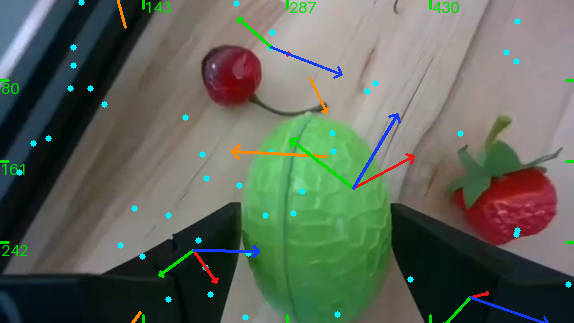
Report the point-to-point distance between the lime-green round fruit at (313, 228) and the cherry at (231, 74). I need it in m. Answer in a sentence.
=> The real-world distance between the lime-green round fruit at (313, 228) and the cherry at (231, 74) is approximately 0.072 m.
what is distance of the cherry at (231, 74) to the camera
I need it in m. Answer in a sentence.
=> Seen from the camera, the cherry at (231, 74) lies at a depth of 0.118 m.
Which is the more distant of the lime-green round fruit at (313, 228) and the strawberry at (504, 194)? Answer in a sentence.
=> Ranking the lime-green round fruit at (313, 228) and the strawberry at (504, 194) by depth, the farther comes out as the strawberry.
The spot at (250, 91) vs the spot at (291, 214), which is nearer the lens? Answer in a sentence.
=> The spot at (250, 91) and the spot at (291, 214) differ in depth, and the closer of them is the spot at (291, 214).
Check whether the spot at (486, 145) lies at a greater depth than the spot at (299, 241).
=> Yes
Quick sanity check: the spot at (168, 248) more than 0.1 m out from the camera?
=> No
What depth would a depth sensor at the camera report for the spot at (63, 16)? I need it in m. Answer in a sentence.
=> In this image, the depth of the spot at (63, 16) is roughly 0.118 m.
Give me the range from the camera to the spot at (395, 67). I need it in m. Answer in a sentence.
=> The spot at (395, 67) has a depth from the camera of 0.141 m.
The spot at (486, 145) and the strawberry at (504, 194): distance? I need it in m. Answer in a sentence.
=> Measured in 3D, the distance from the spot at (486, 145) to the strawberry at (504, 194) is 0.022 m.
